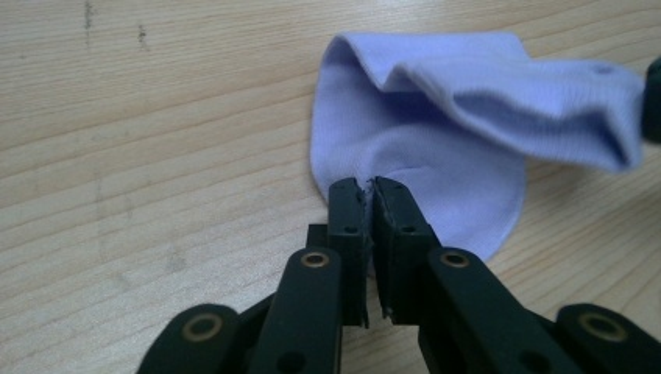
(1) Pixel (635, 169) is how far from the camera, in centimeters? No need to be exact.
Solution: 13 cm.
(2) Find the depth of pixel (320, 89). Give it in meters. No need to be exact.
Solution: 0.12 m.
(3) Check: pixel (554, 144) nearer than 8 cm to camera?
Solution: No.
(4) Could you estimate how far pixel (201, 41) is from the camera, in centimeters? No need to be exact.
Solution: 14 cm.
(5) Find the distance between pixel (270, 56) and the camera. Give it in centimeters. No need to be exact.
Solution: 14 cm.
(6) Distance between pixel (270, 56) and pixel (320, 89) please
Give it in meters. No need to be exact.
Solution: 0.04 m.
